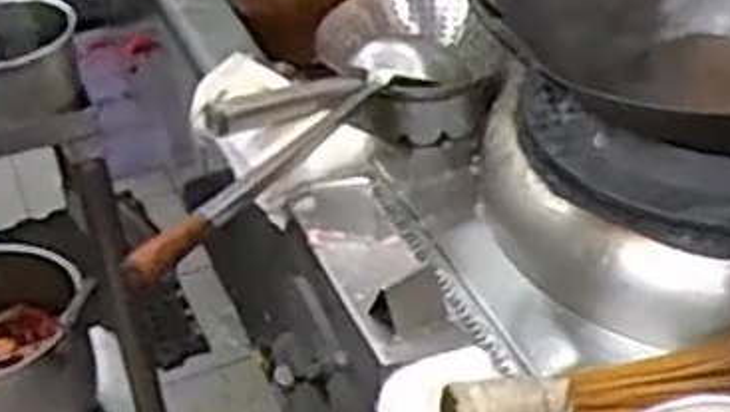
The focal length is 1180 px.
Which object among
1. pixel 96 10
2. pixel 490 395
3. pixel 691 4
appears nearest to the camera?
pixel 490 395

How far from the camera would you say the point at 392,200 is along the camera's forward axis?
115.6 centimetres

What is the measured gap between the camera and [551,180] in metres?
1.016

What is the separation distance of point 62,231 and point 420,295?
1.477m

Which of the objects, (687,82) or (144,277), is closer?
(144,277)

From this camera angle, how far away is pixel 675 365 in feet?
2.794

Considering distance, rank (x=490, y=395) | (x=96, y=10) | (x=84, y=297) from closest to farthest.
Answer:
(x=490, y=395), (x=84, y=297), (x=96, y=10)

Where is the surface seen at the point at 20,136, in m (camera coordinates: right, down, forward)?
(-0.367, -0.073, 1.307)

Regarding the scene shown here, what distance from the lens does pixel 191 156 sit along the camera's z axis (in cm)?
182.7

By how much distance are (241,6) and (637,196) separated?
0.612 meters

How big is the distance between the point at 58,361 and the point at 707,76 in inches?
35.20

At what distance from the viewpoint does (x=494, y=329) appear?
1.012 m

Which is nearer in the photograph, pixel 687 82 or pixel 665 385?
pixel 665 385

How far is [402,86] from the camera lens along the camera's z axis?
47.13 inches

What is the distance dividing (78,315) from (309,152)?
553mm

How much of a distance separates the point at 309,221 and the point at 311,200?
19 millimetres

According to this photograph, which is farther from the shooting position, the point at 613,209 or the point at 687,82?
the point at 687,82

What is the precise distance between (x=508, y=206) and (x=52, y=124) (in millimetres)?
551

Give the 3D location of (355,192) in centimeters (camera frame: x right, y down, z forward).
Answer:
(-0.8, -1.2, 100.7)

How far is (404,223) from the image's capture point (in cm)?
113.5

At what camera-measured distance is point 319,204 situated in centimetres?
101.4

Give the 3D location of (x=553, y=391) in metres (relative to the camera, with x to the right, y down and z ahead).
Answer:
(0.132, 0.130, 0.813)

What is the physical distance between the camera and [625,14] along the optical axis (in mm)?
1076
